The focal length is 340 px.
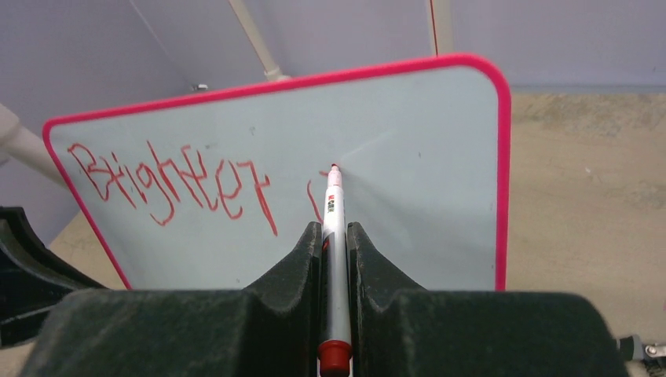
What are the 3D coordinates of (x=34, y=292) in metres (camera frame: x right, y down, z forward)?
(-0.246, 0.080, 0.271)

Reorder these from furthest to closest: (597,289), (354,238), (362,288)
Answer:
(597,289)
(354,238)
(362,288)

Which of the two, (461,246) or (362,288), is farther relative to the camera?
(461,246)

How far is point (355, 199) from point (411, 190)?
0.118 feet

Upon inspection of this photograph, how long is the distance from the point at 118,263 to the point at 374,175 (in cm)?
28.2

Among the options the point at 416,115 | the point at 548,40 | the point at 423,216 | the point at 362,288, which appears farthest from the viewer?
the point at 548,40

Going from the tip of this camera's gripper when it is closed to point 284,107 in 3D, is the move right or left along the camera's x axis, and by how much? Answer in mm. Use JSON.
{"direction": "left", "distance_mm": 30}

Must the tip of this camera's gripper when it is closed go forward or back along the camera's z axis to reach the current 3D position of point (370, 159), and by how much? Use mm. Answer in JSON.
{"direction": "forward", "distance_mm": 50}

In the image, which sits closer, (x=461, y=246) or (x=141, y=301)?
(x=141, y=301)

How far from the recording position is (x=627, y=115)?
43.4cm

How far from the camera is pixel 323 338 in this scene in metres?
0.089

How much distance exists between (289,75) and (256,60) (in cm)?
7.7

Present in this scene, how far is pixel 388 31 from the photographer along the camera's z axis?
1.829 ft

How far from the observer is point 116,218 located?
300mm

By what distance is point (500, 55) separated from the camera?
523 mm

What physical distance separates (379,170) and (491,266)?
0.296 ft

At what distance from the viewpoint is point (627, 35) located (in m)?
0.439

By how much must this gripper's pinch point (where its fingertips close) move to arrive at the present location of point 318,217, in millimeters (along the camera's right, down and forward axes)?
(-12, -10, 81)

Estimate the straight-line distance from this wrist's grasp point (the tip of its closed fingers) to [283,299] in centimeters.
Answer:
7.3

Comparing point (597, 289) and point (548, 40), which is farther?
point (548, 40)

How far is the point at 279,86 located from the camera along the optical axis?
195mm

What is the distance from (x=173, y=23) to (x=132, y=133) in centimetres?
62.4

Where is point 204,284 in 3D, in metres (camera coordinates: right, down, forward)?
(-0.121, 0.082, 0.304)

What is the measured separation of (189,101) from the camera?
21.8cm

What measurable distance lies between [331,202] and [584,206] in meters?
0.348

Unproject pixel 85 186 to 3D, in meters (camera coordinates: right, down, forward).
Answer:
(-0.219, -0.006, 0.291)

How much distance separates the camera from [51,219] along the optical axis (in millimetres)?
626
